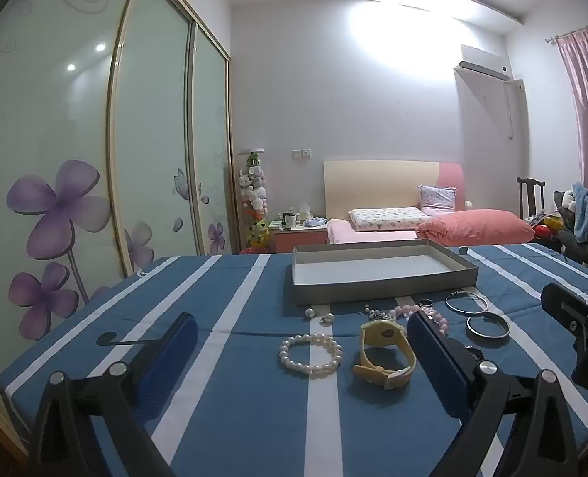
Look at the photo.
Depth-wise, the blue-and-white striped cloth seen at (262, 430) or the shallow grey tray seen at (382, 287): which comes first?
blue-and-white striped cloth
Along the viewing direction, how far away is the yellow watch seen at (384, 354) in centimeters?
24.6
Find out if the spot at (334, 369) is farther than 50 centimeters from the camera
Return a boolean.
false
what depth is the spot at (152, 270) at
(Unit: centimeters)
55.1
